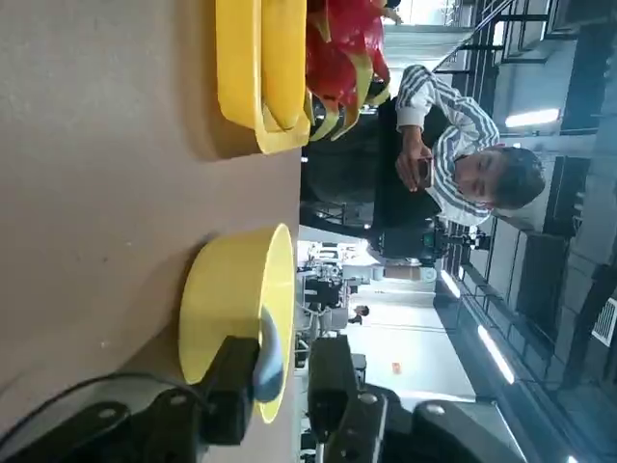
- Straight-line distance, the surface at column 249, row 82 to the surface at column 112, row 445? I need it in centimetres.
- It comes to 19 cm.
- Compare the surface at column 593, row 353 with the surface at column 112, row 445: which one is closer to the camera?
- The surface at column 112, row 445, I think.
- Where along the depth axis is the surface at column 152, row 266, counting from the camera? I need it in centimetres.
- Close to 17 cm.
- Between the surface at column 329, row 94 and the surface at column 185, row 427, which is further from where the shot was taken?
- The surface at column 329, row 94 is the farther one.
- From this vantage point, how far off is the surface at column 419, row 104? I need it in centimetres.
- Maybe 106 cm.
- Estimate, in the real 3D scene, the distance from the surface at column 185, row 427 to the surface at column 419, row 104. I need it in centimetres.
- My estimate is 112 cm.
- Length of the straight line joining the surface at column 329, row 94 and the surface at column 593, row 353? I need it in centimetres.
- ~499 cm
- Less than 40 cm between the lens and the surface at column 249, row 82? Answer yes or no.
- yes
